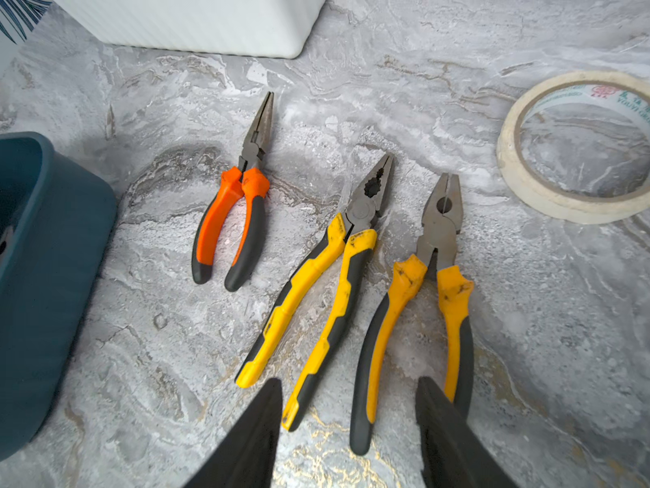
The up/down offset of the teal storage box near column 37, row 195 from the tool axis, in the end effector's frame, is 2.7 cm up.
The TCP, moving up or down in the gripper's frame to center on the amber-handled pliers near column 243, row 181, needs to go 3.0 cm up.
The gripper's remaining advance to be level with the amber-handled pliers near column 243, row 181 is 14.6 cm.
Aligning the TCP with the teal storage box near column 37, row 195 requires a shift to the left.
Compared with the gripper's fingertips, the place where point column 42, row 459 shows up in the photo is lower.
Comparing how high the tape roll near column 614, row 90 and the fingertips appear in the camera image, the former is higher.
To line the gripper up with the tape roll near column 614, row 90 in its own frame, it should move 17.3 cm to the right and 8.9 cm up.
